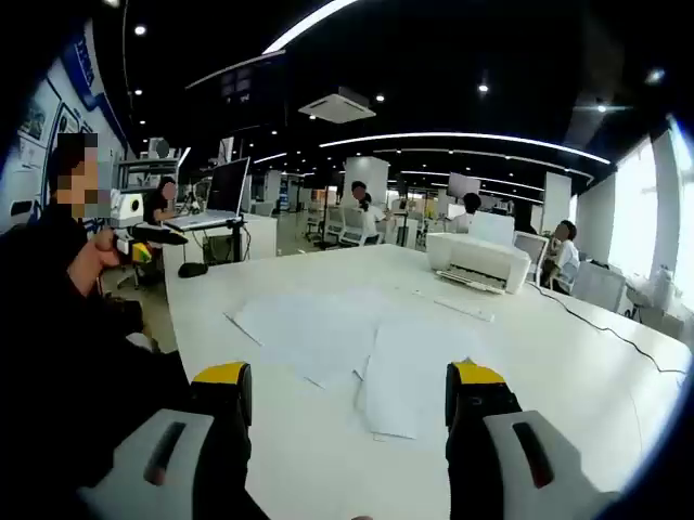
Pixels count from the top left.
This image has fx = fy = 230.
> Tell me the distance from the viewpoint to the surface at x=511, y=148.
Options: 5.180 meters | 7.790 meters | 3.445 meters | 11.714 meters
3.445 meters
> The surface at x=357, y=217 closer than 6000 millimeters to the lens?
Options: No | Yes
Yes
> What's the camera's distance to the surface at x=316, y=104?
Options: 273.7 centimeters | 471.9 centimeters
273.7 centimeters
